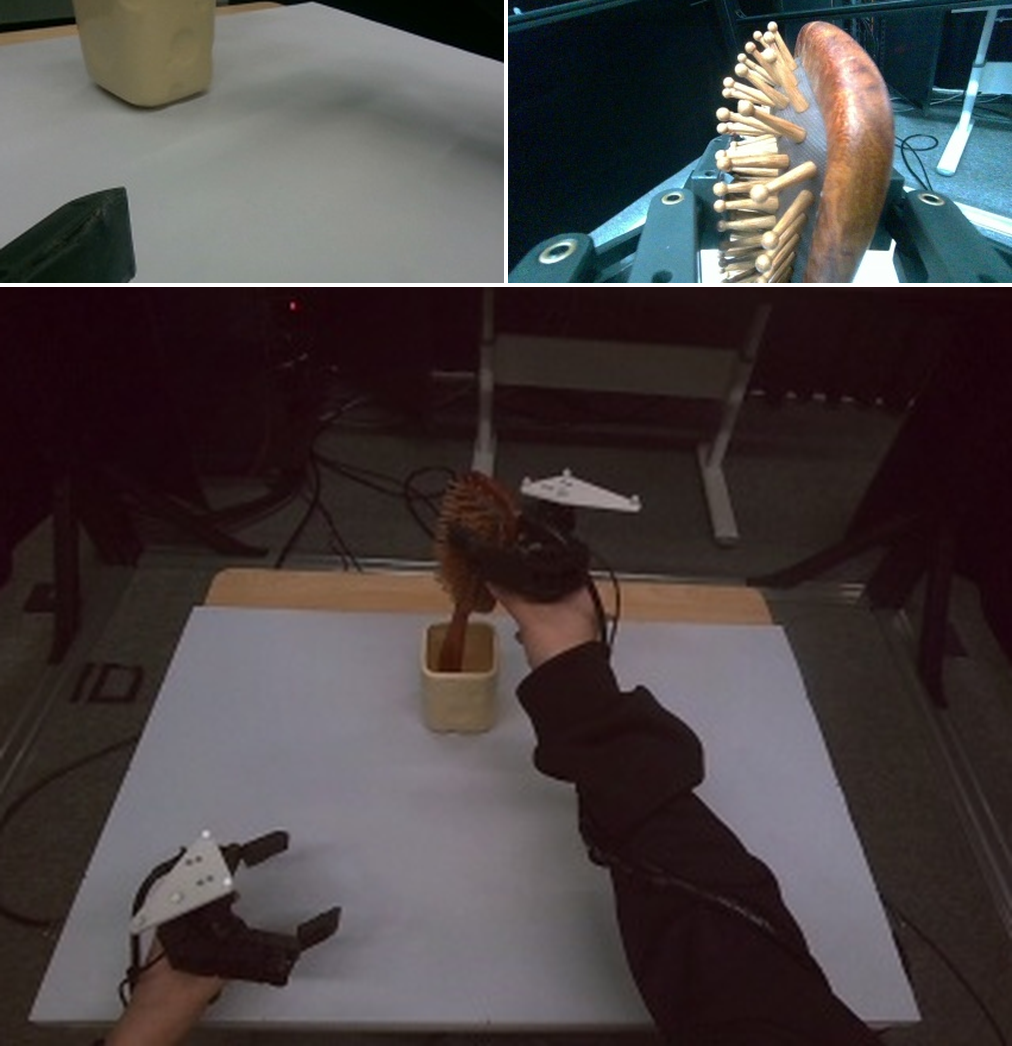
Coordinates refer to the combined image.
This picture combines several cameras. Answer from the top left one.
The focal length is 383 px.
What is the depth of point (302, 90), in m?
0.367
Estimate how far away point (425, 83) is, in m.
0.428
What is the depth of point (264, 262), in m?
0.192
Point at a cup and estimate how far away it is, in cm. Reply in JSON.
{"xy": [148, 36], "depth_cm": 25.9}
